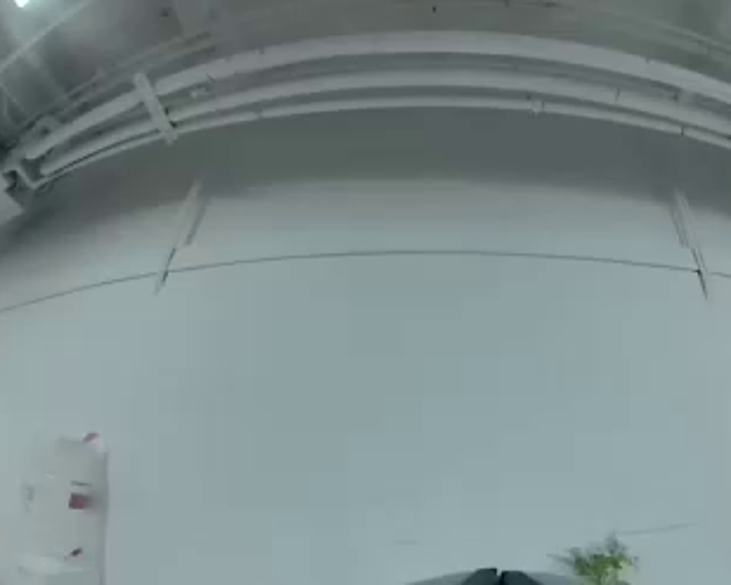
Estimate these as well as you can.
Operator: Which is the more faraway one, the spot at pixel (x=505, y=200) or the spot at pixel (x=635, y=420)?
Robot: spot at pixel (x=505, y=200)
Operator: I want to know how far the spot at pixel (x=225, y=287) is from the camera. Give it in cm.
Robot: 164.2
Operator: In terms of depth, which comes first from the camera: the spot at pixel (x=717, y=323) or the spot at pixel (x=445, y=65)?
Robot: spot at pixel (x=717, y=323)
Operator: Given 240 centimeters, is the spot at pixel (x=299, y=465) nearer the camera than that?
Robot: yes
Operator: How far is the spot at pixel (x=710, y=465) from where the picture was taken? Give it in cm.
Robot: 70.8
